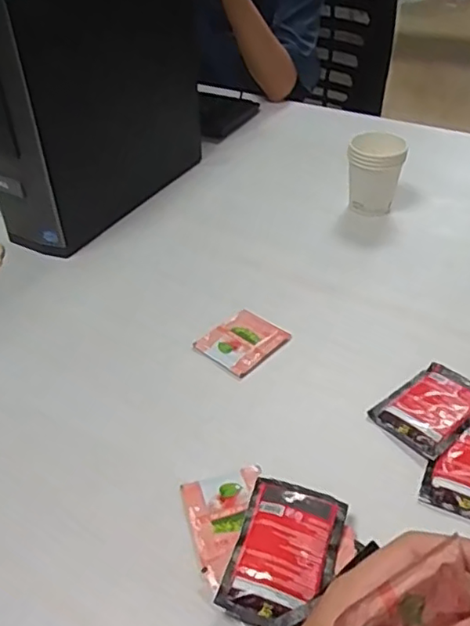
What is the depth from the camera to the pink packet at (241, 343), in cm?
58.2
